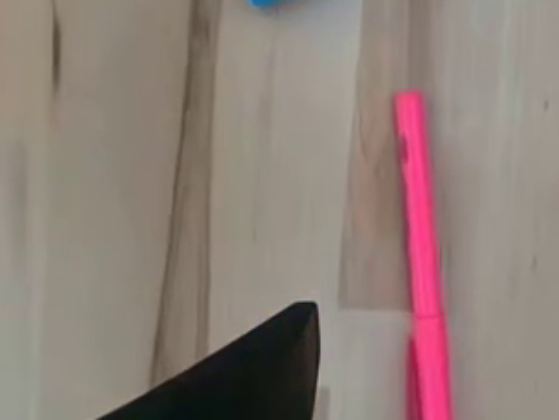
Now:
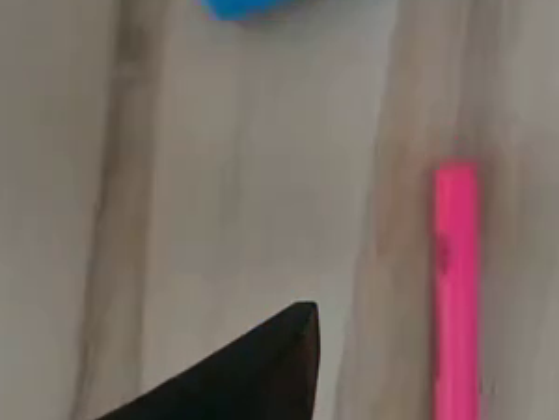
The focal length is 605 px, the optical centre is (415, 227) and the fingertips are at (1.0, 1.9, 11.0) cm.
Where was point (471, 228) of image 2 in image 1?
[421, 136]
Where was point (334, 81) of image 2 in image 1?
[326, 46]
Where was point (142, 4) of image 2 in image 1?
[204, 2]
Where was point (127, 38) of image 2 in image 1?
[196, 23]
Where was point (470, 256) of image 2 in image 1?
[422, 155]
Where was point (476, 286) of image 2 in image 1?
[429, 175]
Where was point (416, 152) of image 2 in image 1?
[382, 89]
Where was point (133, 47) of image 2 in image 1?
[200, 29]
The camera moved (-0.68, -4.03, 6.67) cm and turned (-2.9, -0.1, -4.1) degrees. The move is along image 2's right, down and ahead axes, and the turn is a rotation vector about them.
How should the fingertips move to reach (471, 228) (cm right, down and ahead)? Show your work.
Match in image 1: (421, 136)
Lens distortion: small
Without the rotation = (421, 136) rotated by (2.9, 0.1, 4.1) degrees = (430, 105)
Shift in y = 105 - 228 = -123 px
Pixels from centre = 105 - 227 = -122 px
Depth = (focal length · move down - pixels from centre · move ahead) / shift = (605 · (-4.03) - (-122) · 6.67) / (-123) = (-2438.15 - (-813.74)) / (-123) = -1624.41 / (-123) = 13.2 cm
Right of the camera = (x - centre x) · depth / focal length = (471 - 415) · 13.2 / 605 = 1.2 cm
Down from the camera = (y - centre y) · depth / focal length = (228 - 227) · 13.2 / 605 = 0.0 cm
From the fingertips = (right, down, depth) - fingertips = (1.2, 0.0, 13.2) - (1.0, 1.9, 11.0) = (0.2, -1.9, 2.2) cm
If I closed now, would that point be between the fingertips? no
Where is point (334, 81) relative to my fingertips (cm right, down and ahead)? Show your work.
Match in image 1: (326, 46)
Lens distortion: small
Without the rotation = (326, 46) rotated by (2.9, 0.1, 4.1) degrees = (340, 6)
Shift in y = 6 - 81 = -75 px
Pixels from centre = 6 - 227 = -221 px
Depth = (focal length · move down - pixels from centre · move ahead) / shift = (605 · (-4.03) - (-221) · 6.67) / (-75) = (-2438.15 - (-1474.07)) / (-75) = -964.08 / (-75) = 12.9 cm
Right of the camera = (x - centre x) · depth / focal length = (334 - 415) · 12.9 / 605 = -1.7 cm
Down from the camera = (y - centre y) · depth / focal length = (81 - 227) · 12.9 / 605 = -3.1 cm
From the fingertips = (right, down, depth) - fingertips = (-1.7, -3.1, 12.9) - (1.0, 1.9, 11.0) = (-2.7, -5.0, 1.9) cm
If I closed now, would that point be between the fingertips? no
